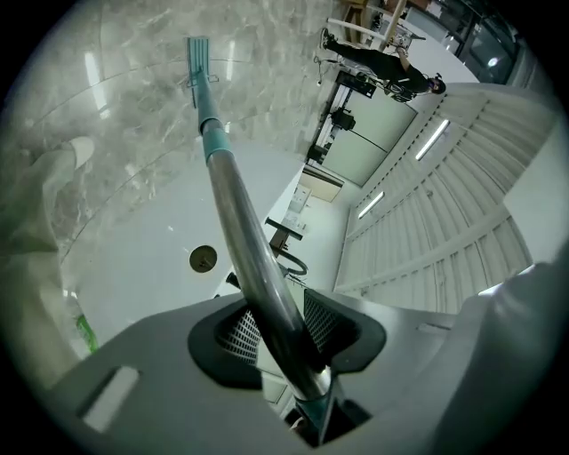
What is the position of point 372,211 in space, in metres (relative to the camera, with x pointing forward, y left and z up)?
(3.805, -2.820, 0.495)

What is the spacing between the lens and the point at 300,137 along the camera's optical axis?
259.3 centimetres

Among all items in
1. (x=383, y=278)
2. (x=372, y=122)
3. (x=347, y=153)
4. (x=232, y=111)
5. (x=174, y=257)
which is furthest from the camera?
(x=347, y=153)

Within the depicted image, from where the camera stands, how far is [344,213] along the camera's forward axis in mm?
5509

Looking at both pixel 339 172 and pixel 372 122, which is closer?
pixel 372 122

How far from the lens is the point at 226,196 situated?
0.326ft

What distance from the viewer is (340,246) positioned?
4.665m

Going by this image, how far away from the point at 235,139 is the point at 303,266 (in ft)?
3.352

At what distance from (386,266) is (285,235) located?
8.889 ft

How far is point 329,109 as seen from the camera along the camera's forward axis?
3.311m

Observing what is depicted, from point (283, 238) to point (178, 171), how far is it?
11.111 ft

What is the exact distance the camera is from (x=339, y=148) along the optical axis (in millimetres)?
4401

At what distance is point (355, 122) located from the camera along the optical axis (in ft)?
11.190

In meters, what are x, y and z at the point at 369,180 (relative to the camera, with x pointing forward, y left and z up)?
(4.672, -3.387, 1.827)

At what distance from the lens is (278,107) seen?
1156 millimetres

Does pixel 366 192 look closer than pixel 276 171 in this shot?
No

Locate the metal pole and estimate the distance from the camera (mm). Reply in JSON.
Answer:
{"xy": [239, 232], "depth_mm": 95}

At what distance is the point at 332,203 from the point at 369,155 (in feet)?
8.064
